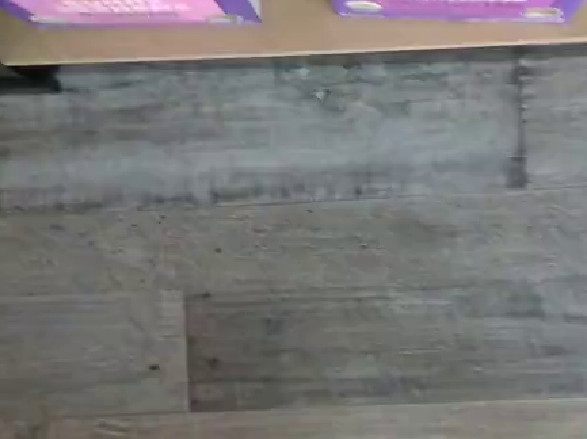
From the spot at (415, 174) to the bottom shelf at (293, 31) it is 13 centimetres.
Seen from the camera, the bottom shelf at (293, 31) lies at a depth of 50 centimetres.
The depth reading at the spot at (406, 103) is 56 centimetres.
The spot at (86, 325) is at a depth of 58 centimetres.
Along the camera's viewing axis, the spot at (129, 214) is 58 centimetres out.
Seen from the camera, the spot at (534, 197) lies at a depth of 55 centimetres.
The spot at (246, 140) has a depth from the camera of 57 centimetres.
